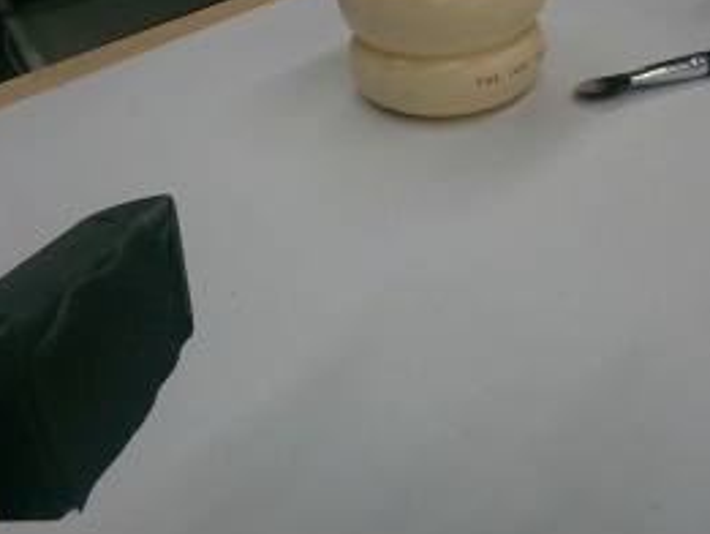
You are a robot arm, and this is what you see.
Is the camera more than 120mm away from the holder located at [447, 14]? (yes/no)
=> yes
Is the camera more than 100mm away from point [433, 20]? (yes/no)
=> yes
Is the camera more than 100mm away from point [401, 88]? (yes/no)
=> yes
Is the camera more than 200mm away from point [417, 516]? (yes/no)
=> no
